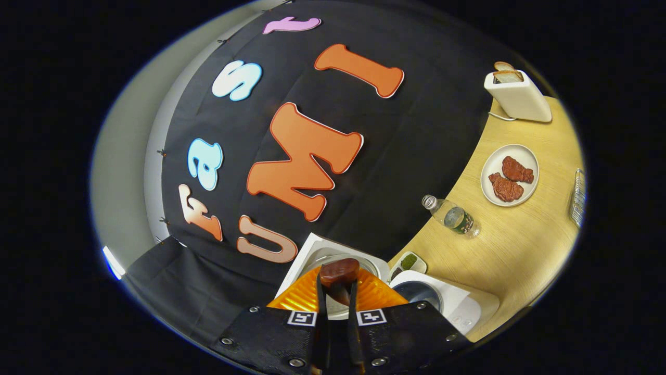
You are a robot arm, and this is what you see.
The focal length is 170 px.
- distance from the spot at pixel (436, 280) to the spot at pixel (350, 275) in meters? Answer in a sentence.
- The spot at pixel (350, 275) lies at a distance from the spot at pixel (436, 280) of about 0.257 m.
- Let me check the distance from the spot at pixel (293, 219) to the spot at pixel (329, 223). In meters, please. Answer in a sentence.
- The spot at pixel (293, 219) and the spot at pixel (329, 223) are 0.136 m apart.
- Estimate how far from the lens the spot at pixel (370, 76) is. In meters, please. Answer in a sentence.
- In camera coordinates, the spot at pixel (370, 76) has a depth of 0.406 m.
